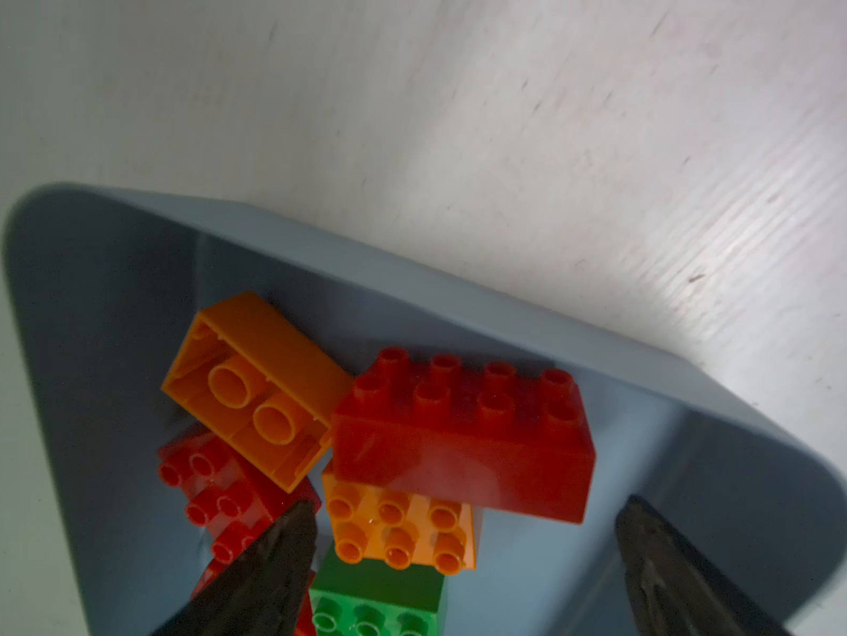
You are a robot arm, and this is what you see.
Q: A cursor meant for the studded orange brick near (403,528) was placed on the small red brick near (215,491) by mistake. Which direction, as seen in this photo, corrects it: left or right?
a. left b. right
A: b.
Q: Which way should the wrist shift in the image, right or left, to go from hovering above the studded orange brick near (403,528) to hovering above the small red brick near (215,491)?
a. left b. right
A: a.
Q: Moving the upturned orange brick near (254,385) away from the photo's centre by pushing: which side is the pusher on, left or right?
a. left b. right
A: b.
Q: Suppose the upturned orange brick near (254,385) gets flicked horizontally so it crosses the whole picture before leaving. Does it go left or right?
a. left b. right
A: b.
